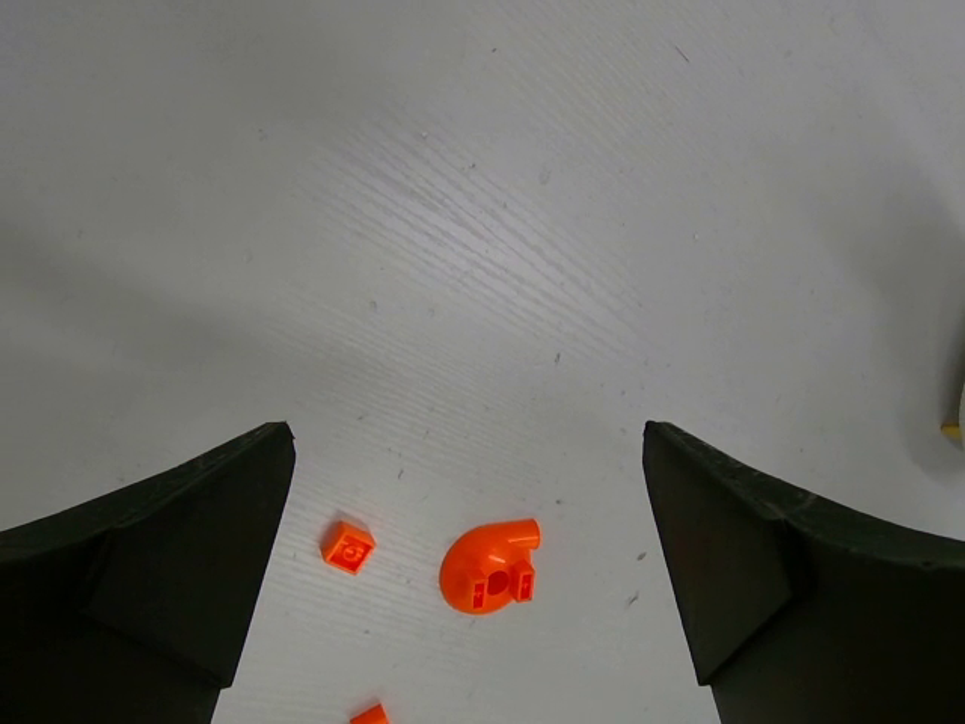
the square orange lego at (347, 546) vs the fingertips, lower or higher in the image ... lower
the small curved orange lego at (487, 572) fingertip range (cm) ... 14
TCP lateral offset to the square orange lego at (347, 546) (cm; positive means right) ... -5
